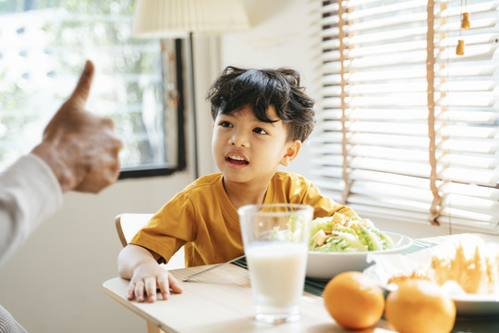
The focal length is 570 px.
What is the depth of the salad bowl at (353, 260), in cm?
104.4
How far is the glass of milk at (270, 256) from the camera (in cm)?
84.0
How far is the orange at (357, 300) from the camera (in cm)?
80.2
